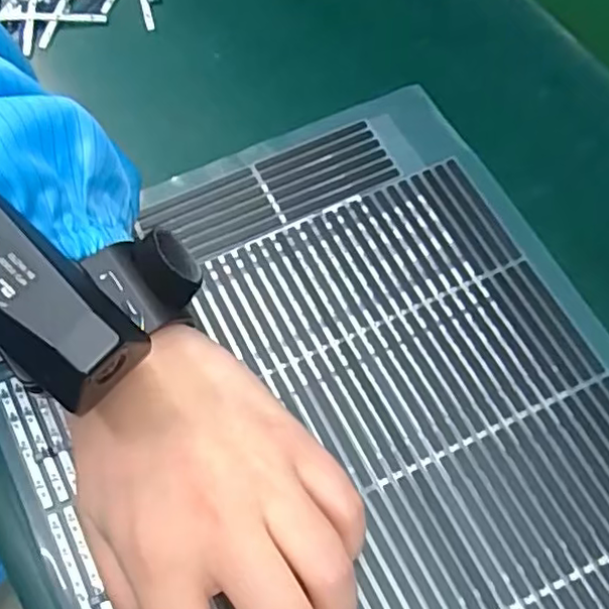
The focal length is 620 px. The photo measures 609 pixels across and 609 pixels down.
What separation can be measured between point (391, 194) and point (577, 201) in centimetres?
8.6

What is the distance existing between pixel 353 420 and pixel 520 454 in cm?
6.8

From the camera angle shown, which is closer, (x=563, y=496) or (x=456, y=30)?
(x=563, y=496)

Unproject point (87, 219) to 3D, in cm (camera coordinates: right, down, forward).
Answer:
(-7.9, -2.8, 22.8)

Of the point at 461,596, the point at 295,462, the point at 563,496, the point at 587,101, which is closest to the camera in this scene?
the point at 295,462

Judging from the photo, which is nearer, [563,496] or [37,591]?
[37,591]

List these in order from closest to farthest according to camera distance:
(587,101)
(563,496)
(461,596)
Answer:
1. (461,596)
2. (563,496)
3. (587,101)

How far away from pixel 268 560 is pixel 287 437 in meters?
0.044

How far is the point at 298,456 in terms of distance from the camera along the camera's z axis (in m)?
0.202

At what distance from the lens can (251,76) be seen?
1.143 feet

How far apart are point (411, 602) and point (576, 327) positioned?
0.453 feet

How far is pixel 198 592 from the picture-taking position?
0.566ft

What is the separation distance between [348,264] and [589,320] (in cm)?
10.6

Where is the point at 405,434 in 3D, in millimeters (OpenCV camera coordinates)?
(41, 55, 252)

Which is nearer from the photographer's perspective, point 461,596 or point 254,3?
point 461,596

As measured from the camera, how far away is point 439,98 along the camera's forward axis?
1.123ft

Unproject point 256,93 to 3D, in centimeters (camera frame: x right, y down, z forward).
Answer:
(-2.6, -10.2, 34.0)

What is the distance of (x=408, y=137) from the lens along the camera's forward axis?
0.328m

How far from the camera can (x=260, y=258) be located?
290mm

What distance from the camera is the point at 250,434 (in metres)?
0.200

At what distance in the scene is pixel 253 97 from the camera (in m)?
0.339

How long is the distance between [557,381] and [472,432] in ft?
0.143

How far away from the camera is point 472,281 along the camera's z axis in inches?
11.32
